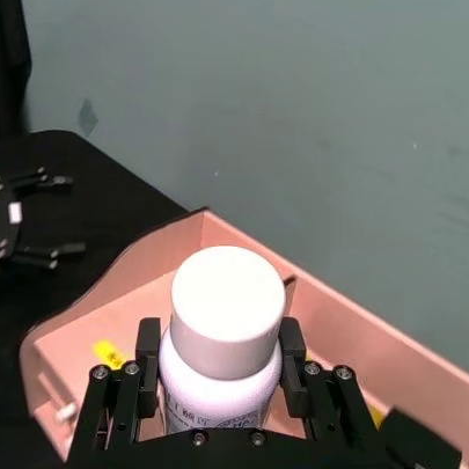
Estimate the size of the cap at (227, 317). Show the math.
True span ≈ 4.0 cm
Endpoints: (225, 379), (230, 246)
Apparent span = √((230 − 225)² + (379 − 246)²) = 133 px
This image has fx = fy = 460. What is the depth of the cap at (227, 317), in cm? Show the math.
Distance = focal length × true span ÷ apparent span = 460 × 4.0 ÷ 133 = 13.8 cm
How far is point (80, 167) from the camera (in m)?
0.768
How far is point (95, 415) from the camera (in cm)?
12.4
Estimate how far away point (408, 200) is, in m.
0.430
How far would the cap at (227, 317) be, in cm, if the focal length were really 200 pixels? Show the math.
Distance = focal length × true span ÷ apparent span = 200 × 4.0 ÷ 133 = 6.0 cm
